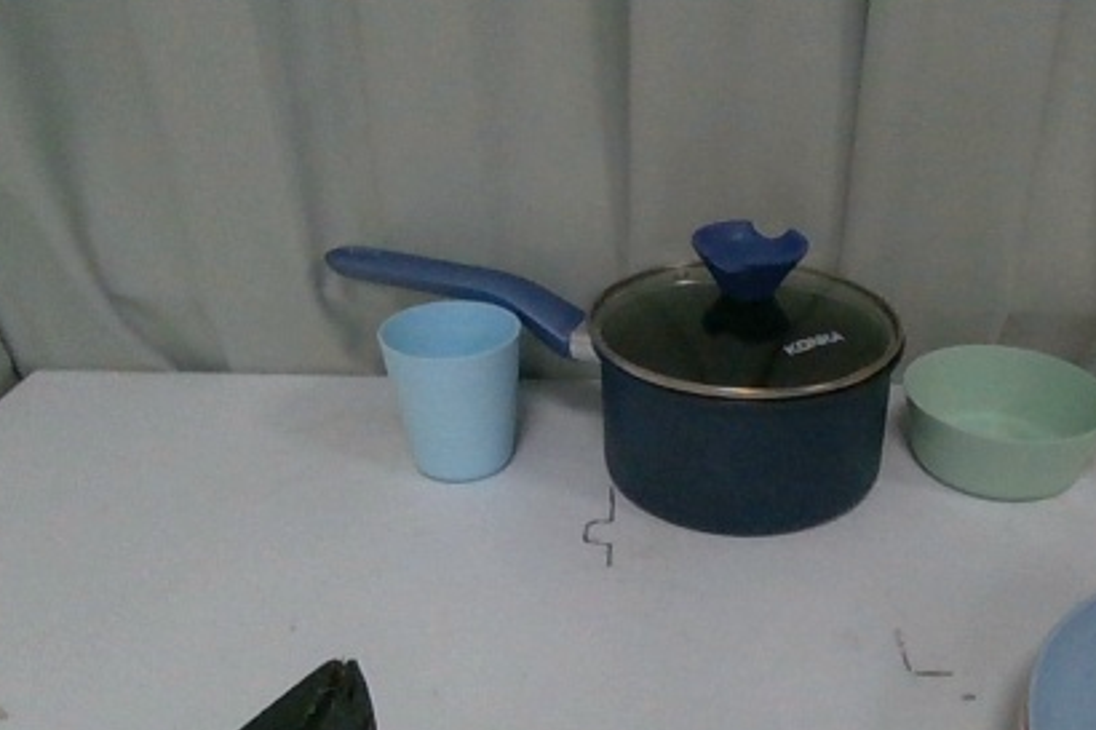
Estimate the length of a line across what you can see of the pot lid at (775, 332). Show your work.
Actual span ≈ 16.4 cm
Edge pixels: (591, 328), (901, 336)
Span in pixels = sqrt((901 - 591)^2 + (336 - 328)^2) = 310 px
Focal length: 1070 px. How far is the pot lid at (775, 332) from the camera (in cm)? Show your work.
Depth = focal length * actual span / span in pixels = 1070 * 16.4 / 310 = 56.6 cm
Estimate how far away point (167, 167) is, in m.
0.610
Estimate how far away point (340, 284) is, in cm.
65.6
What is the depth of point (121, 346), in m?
0.690
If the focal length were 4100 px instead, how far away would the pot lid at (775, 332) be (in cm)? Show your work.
Depth = focal length * actual span / span in pixels = 4100 * 16.4 / 310 = 216.9 cm
